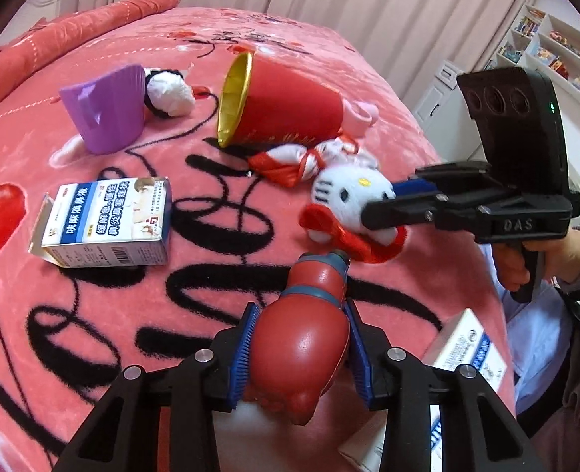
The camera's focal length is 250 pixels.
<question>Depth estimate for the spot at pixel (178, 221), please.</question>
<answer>approx. 12.7 centimetres</answer>
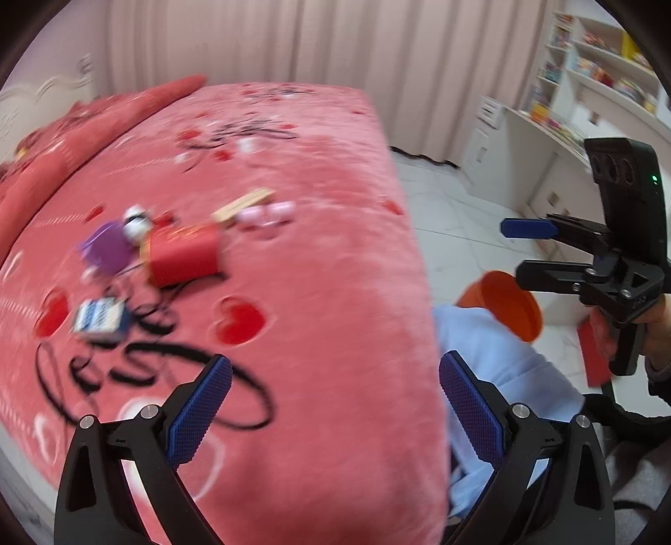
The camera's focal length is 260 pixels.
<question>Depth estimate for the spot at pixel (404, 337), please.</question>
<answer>approx. 25.1 centimetres</answer>
